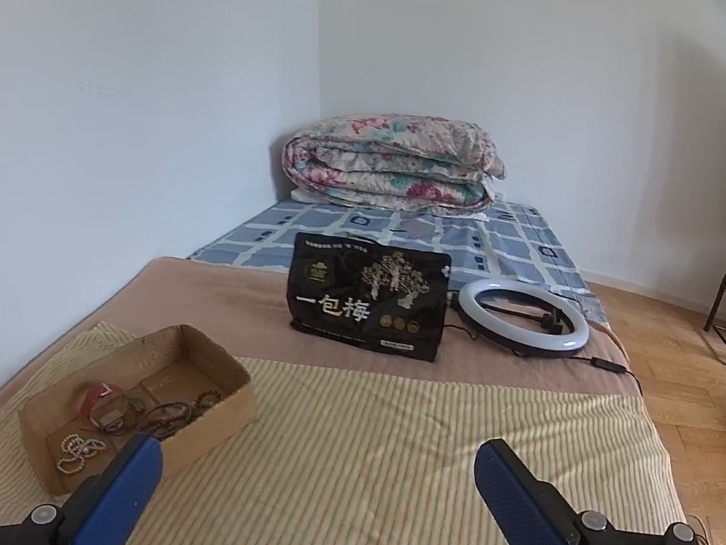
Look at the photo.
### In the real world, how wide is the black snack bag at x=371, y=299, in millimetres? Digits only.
154

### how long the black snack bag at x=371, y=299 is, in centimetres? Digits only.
24

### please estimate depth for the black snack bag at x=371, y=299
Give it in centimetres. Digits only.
53

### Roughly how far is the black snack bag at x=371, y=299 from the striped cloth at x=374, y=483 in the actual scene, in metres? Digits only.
0.27

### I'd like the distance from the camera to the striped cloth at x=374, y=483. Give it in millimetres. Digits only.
354

